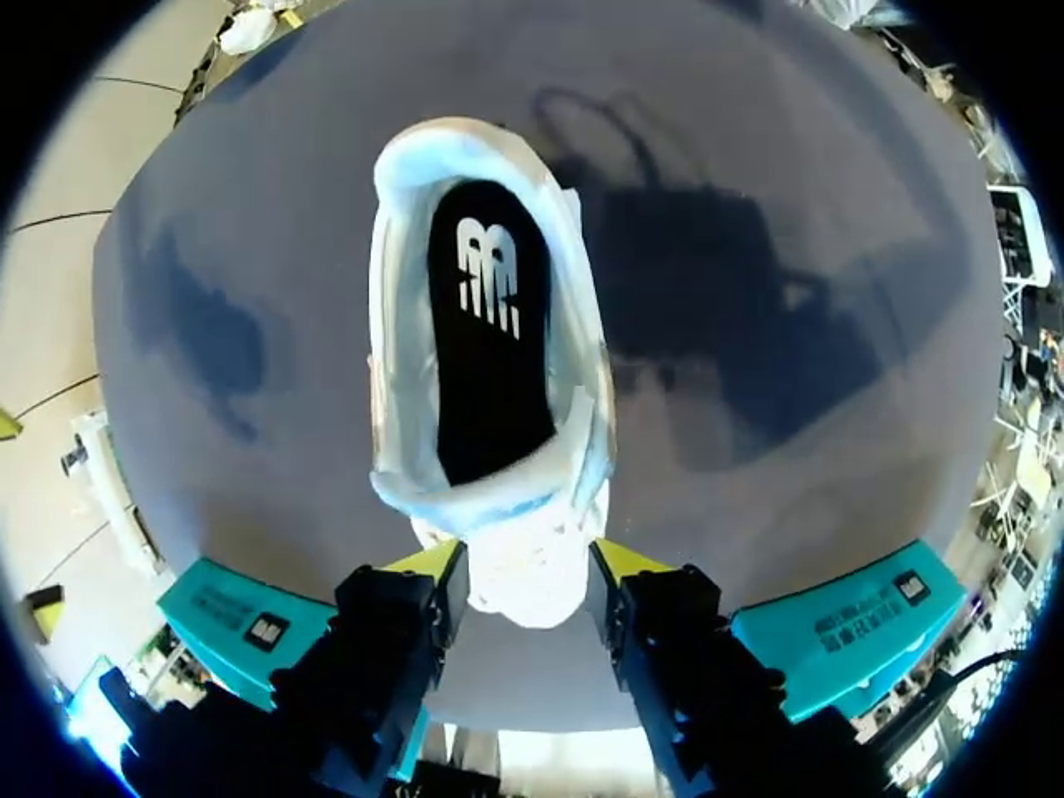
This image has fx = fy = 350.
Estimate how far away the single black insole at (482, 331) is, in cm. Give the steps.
Actual size: about 5.6 cm
Endpoints: (434, 333), (546, 330)
Apparent size = sqrt((546 - 434)^2 + (333 - 330)^2) = 112 px
Depth = focal length * actual size / apparent size = 350 * 5.6 / 112 = 17.5 cm
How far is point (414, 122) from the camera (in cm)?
16.7
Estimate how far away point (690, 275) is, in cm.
18.7
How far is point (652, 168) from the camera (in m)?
0.17
